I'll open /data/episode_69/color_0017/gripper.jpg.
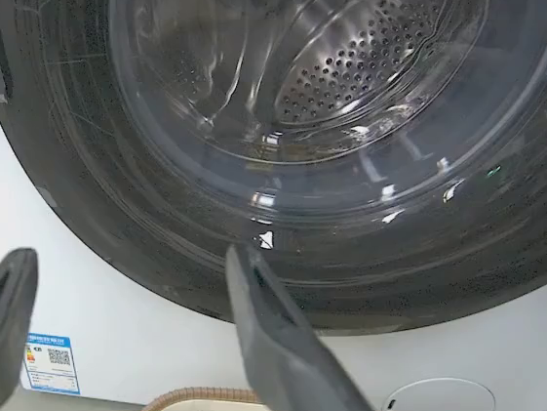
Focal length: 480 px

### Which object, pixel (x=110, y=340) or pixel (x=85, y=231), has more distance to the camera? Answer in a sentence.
From the camera's viewpoint, the farther of pixel (x=110, y=340) and pixel (x=85, y=231) is pixel (x=110, y=340).

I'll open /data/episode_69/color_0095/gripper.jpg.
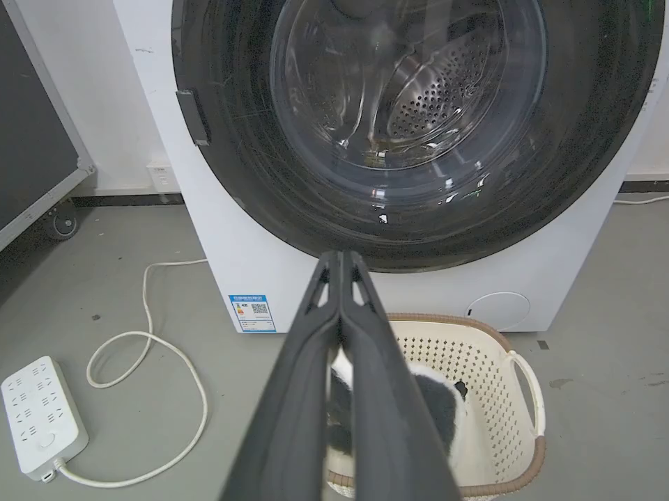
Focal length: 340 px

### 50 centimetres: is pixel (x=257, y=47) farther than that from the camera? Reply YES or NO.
NO

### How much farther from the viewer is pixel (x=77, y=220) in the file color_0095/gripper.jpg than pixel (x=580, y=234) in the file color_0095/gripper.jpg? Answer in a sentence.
Along the optical axis, pixel (x=77, y=220) in the file color_0095/gripper.jpg lies beyond pixel (x=580, y=234) in the file color_0095/gripper.jpg by 68.5 centimetres.

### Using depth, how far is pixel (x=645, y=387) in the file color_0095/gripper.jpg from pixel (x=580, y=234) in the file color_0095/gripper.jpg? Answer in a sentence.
The distance from pixel (x=645, y=387) in the file color_0095/gripper.jpg to pixel (x=580, y=234) in the file color_0095/gripper.jpg is 33.2 centimetres.

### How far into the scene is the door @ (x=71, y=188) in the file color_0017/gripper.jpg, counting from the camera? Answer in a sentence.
The distance between the lens and the door @ (x=71, y=188) in the file color_0017/gripper.jpg is 36.9 centimetres.

